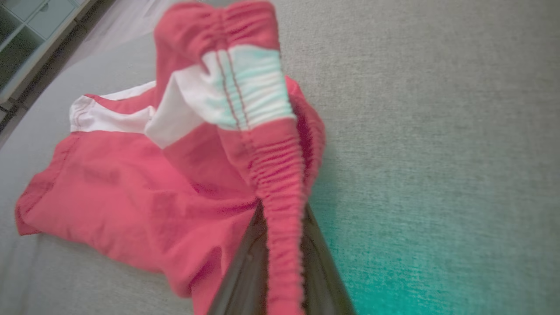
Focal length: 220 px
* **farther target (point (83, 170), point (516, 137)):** point (83, 170)
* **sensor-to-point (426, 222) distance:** 98 millimeters
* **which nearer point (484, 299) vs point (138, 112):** point (484, 299)
